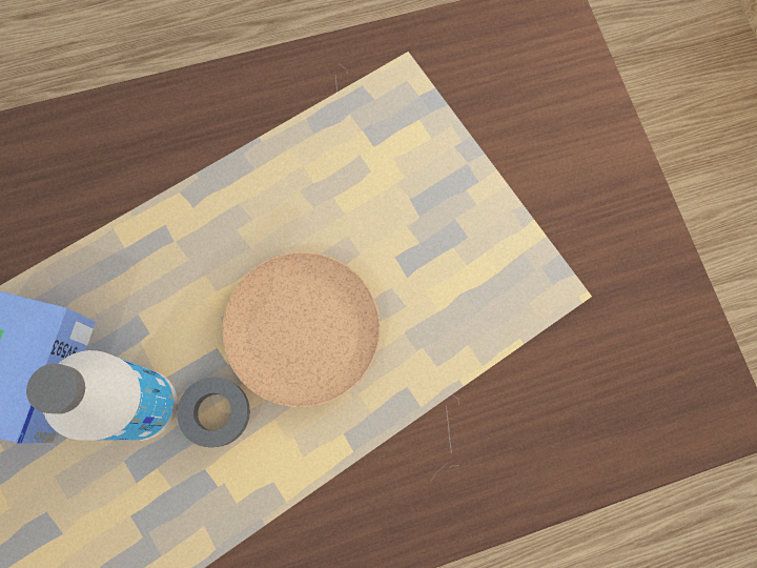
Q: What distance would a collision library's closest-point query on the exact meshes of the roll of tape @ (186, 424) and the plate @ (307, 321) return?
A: 0.5 cm
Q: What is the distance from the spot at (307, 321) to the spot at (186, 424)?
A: 13.8 cm
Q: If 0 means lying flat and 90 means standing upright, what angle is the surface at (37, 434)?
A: 90 degrees
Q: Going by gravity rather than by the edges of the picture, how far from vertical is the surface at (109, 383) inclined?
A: 25 degrees
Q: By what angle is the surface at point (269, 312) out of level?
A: 0 degrees
